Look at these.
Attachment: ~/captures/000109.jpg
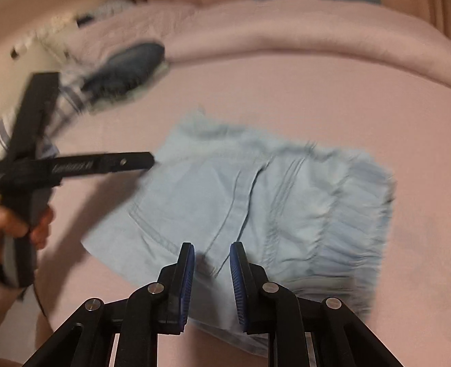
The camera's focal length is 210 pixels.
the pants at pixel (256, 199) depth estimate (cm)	16.2
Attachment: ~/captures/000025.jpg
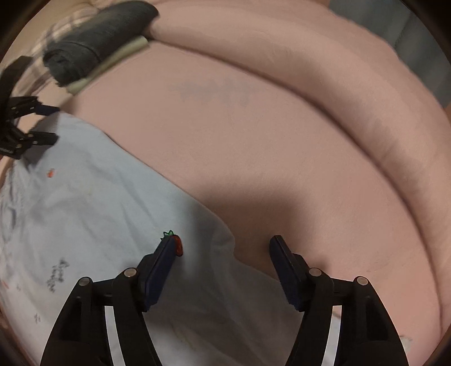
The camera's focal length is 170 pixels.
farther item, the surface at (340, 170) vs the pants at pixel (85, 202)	surface at (340, 170)
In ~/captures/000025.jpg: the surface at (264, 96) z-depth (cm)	17.3
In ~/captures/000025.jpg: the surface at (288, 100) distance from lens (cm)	17.2
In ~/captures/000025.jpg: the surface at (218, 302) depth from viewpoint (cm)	10.0
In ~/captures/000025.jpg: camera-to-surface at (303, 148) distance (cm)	14.8
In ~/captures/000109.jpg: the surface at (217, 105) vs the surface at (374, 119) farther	surface at (217, 105)
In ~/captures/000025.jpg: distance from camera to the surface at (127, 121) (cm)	15.4
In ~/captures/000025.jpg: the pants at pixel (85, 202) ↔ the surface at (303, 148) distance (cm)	20.7
